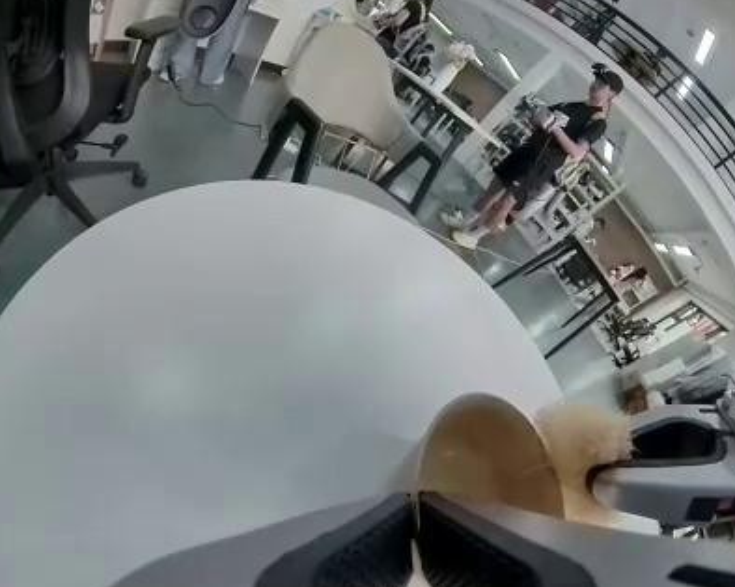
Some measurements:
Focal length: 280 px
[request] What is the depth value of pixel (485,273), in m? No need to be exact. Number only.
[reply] 2.2
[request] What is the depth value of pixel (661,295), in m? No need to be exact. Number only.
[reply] 3.2
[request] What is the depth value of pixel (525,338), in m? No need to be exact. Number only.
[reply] 0.3
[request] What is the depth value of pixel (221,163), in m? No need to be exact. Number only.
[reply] 1.4
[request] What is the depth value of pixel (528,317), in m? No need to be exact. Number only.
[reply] 2.2
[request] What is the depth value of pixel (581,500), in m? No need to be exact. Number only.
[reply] 0.1
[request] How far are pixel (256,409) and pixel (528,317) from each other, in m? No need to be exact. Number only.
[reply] 2.5
